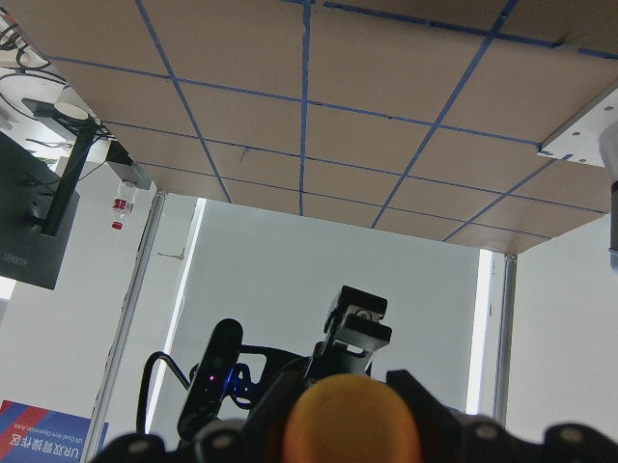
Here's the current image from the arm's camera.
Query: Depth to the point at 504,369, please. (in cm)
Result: 146.7 cm
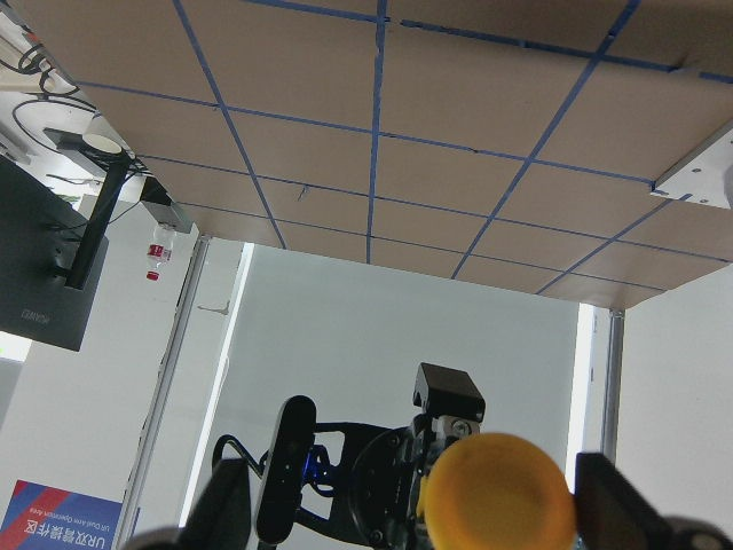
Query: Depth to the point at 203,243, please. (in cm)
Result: 148.7 cm
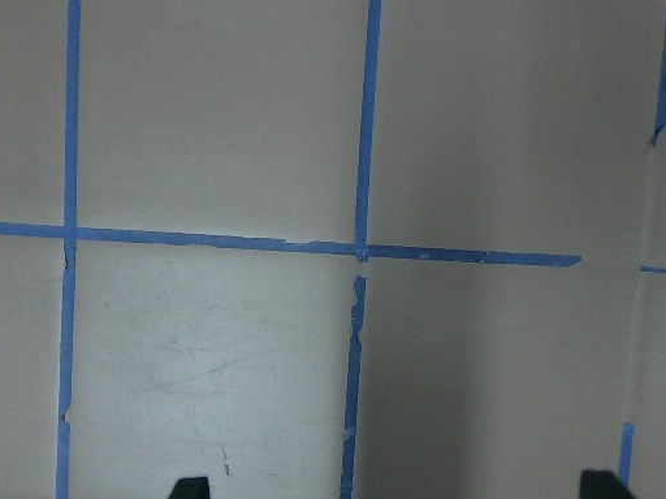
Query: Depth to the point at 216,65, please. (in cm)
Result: 49.7 cm
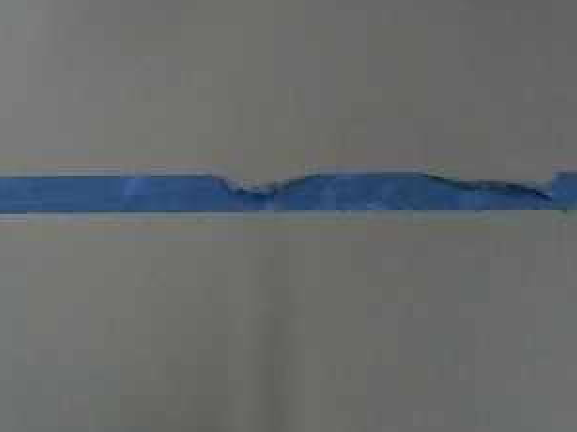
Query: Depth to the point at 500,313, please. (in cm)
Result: 22.1 cm
